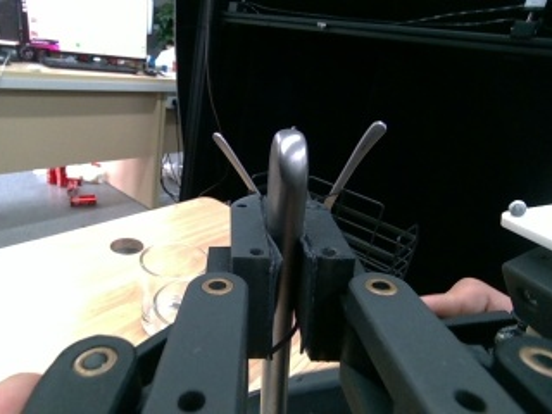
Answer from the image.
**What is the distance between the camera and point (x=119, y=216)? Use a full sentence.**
From the lens, point (x=119, y=216) is about 1.99 m away.

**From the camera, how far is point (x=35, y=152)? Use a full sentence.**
Point (x=35, y=152) is at a depth of 1.50 m.

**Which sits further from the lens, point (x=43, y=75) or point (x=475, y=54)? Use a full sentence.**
Checking point (x=475, y=54) against point (x=43, y=75), the farther from the camera turns out to be point (x=43, y=75).

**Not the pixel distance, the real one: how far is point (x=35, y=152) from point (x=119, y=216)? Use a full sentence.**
Point (x=35, y=152) and point (x=119, y=216) sit about 0.59 m from each other.

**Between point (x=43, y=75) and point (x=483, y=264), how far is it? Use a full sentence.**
distance from point (x=483, y=264) to point (x=43, y=75) is roughly 1.71 m

